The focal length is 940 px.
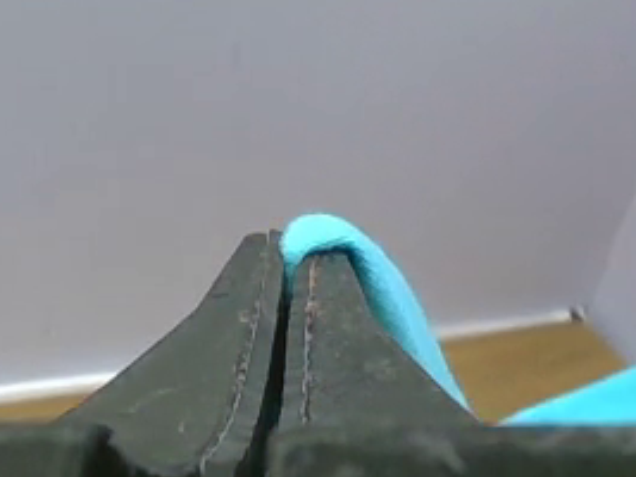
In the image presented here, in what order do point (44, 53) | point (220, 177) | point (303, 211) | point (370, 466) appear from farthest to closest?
point (303, 211) > point (220, 177) > point (44, 53) > point (370, 466)

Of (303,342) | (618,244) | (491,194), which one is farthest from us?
(618,244)

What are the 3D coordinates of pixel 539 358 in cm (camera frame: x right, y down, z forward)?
(24.2, 13.0, 103.1)

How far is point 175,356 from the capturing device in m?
0.10

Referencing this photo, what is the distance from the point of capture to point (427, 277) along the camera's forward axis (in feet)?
3.35

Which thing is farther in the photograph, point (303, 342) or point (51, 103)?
point (51, 103)

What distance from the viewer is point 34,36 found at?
681 mm

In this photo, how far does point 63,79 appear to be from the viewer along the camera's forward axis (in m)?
0.71

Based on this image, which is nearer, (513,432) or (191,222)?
(513,432)

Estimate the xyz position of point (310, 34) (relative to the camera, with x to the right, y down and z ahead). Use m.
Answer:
(-0.006, -0.173, 0.783)

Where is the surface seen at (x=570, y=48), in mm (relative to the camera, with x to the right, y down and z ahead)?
(254, -190, 920)

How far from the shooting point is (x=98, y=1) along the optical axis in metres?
0.69

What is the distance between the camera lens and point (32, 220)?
30.34 inches

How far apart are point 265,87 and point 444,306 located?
1.271 feet

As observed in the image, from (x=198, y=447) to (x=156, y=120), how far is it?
0.71m

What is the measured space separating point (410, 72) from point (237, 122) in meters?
0.17

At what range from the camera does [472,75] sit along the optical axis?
0.88 m

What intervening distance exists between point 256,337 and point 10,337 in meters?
0.78

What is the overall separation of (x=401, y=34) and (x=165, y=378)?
763 mm

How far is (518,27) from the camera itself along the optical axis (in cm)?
87.5

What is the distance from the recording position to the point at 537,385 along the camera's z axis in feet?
3.25

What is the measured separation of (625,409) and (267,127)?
1.657ft

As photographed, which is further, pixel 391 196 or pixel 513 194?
pixel 513 194
